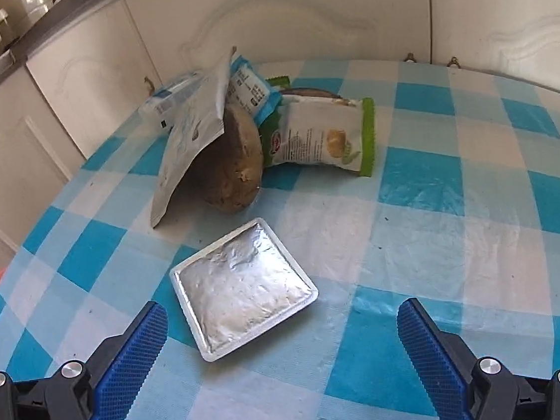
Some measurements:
<question>Suppose the camera sits at the origin with axes x right, y down, z forward. Where, in cm, is the brown potato?</question>
<answer>-2.9, -3.0, 17.1</answer>
<question>What is the position of the large white pouch in cm, measured from the camera along the axes x right, y down, z forward?</question>
<answer>-6.0, -5.0, 18.1</answer>
<question>Express the location of the green-edged snack packet relative to the camera as a 3D vector in cm, with the axes being x right, y down, z forward.</question>
<answer>2.1, -5.3, 19.1</answer>
